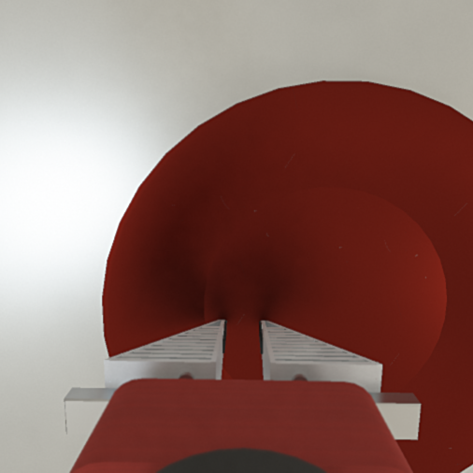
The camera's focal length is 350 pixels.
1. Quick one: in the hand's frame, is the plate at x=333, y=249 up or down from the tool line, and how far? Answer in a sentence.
Move 37 mm up.
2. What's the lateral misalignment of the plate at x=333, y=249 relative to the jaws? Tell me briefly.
42 mm to the right, roughly.
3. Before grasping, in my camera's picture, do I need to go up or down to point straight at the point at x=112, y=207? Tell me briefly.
Up.
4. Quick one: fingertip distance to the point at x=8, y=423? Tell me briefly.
Around 136 mm, I'd say.
